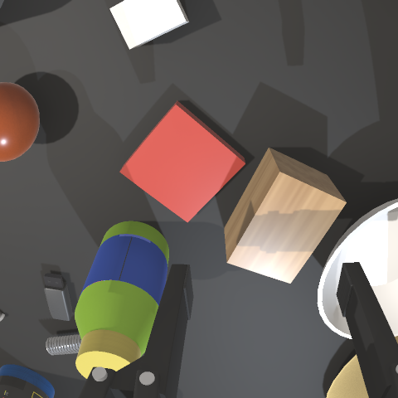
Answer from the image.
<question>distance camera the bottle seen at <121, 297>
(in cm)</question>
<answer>Around 16.5 centimetres</answer>
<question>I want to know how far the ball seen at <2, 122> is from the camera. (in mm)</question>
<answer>Around 155 millimetres</answer>
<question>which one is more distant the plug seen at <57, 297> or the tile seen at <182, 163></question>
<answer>The plug</answer>
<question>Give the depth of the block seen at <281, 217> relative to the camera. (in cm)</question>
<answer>Around 18.0 centimetres</answer>
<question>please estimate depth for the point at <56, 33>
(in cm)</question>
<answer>Around 17.2 centimetres</answer>
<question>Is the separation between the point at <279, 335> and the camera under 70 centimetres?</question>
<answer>Yes</answer>
